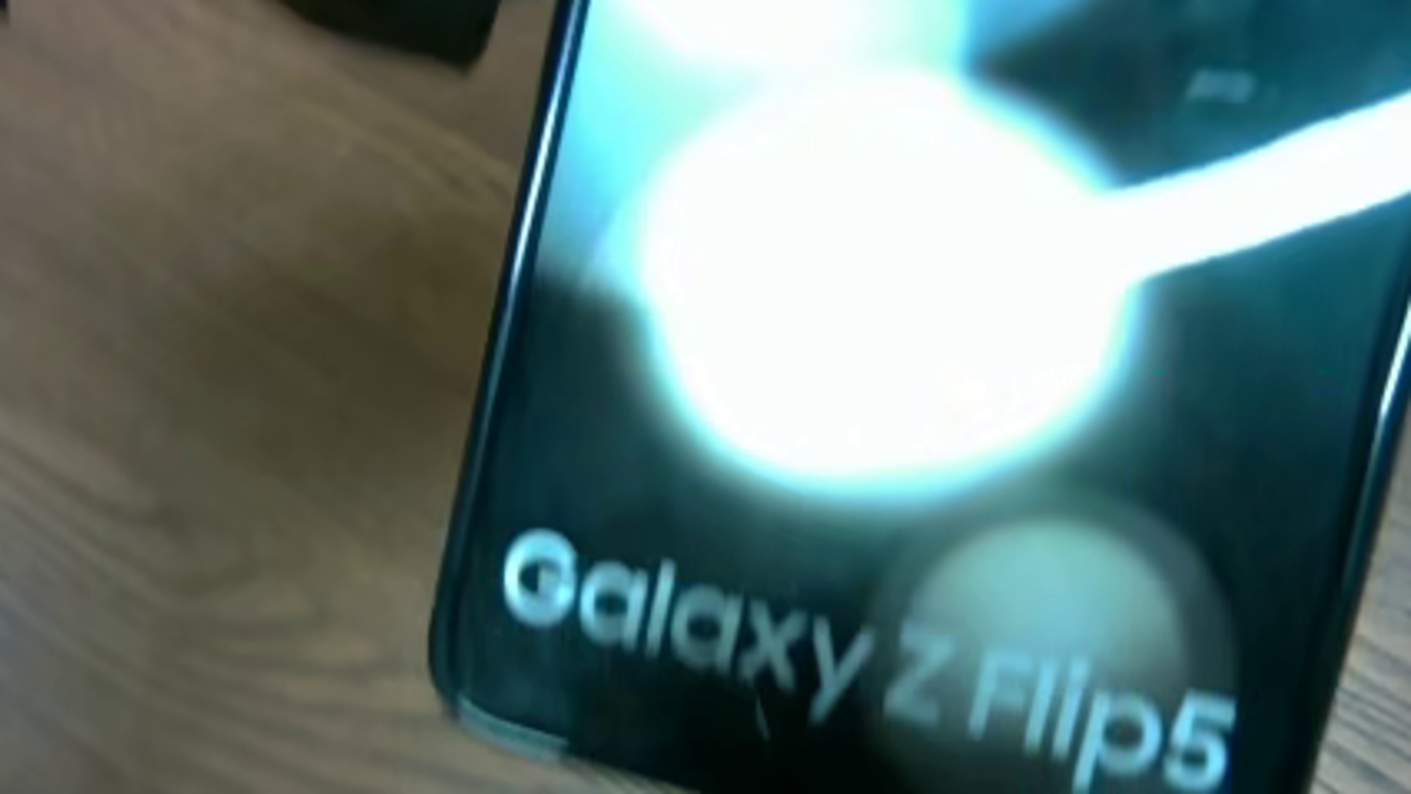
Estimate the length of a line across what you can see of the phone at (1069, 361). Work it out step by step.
Physical span ≈ 6.8 cm
Edge pixels: (515, 216), (1392, 446)
Span in the image = √((1392 - 515)² + (446 - 216)²) = 907 px
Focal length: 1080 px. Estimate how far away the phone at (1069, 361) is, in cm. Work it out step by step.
Depth = focal length · physical span / span in the image = 1080 · 6.8 / 907 = 8.1 cm
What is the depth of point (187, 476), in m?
0.37
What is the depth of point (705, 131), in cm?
8.4
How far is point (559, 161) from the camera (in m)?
0.09
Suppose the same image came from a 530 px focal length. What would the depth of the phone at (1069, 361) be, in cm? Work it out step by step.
Depth = focal length · physical span / span in the image = 530 · 6.8 / 907 = 4.0 cm
